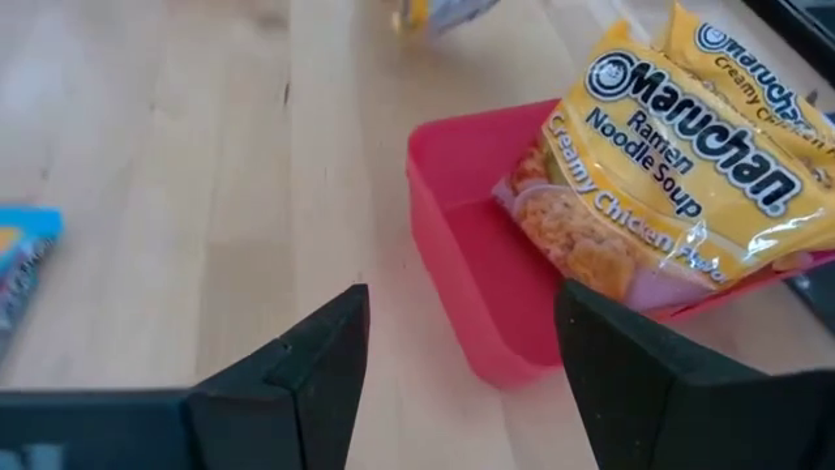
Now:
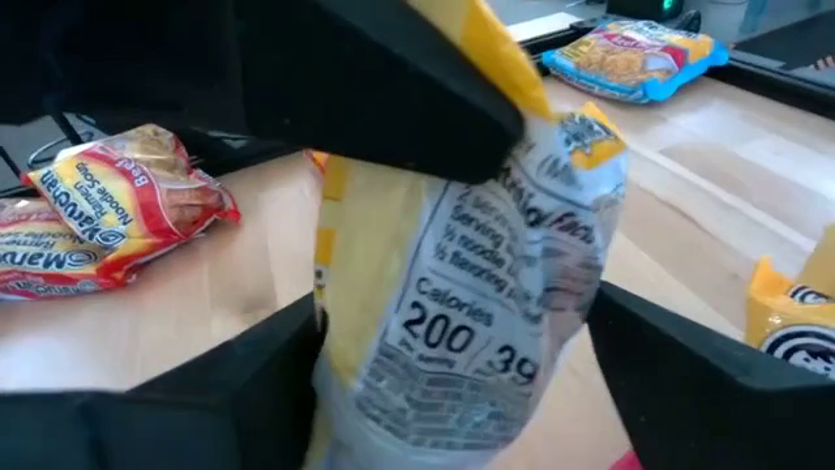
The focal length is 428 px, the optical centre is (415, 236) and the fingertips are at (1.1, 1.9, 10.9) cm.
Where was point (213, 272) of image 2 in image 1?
out of view
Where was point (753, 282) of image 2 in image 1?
[608, 31]
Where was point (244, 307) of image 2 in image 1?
[259, 17]
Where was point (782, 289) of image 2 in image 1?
[621, 34]
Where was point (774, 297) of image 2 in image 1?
[615, 38]
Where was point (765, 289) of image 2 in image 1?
[613, 34]
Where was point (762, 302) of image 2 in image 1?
[607, 40]
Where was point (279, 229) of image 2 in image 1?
out of view
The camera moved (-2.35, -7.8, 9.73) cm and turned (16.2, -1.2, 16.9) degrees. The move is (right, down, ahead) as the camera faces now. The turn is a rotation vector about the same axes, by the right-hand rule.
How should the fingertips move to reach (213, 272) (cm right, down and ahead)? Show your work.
Same point in image 1: out of view, so can't triangulate
Depth by eye ≈ 31.7 cm
Right of the camera = (x - centre x) × depth / focal length = (213 - 415) × 31.7 / 428 = -15.0 cm
Down from the camera = (y - centre y) × depth / focal length = (272 - 236) × 31.7 / 428 = 2.7 cm
Offset = (right, down, depth) - fingertips = (-15.0, 2.7, 31.7) - (1.1, 1.9, 10.9) = (-16.1, 0.8, 20.8) cm
Is that point where the fingertips would close? no
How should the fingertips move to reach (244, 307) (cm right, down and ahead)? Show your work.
Same point in image 1: (259, 17)
Lens distortion: small
With the camera's turn undone = (259, 17) rotated by (-16.2, 1.2, -16.9) degrees = (246, 200)
Disparity in y = 200 - 307 = -107 px
Pixels from centre = 200 - 236 = -36 px
Depth = (focal length × move down - pixels from centre × move ahead) / disparity = (428 × (-7.8) - (-36) × 9.73) / (-107) = (-3338.4 - (-350.28)) / (-107) = -2988.12 / (-107) = 27.9 cm
Right of the camera = (x - centre x) × depth / focal length = (244 - 415) × 27.9 / 428 = -11.1 cm
Down from the camera = (y - centre y) × depth / focal length = (307 - 236) × 27.9 / 428 = 4.6 cm
Offset = (right, down, depth) - fingertips = (-11.1, 4.6, 27.9) - (1.1, 1.9, 10.9) = (-12.2, 2.7, 17.0) cm
Is that point where the fingertips would close? no
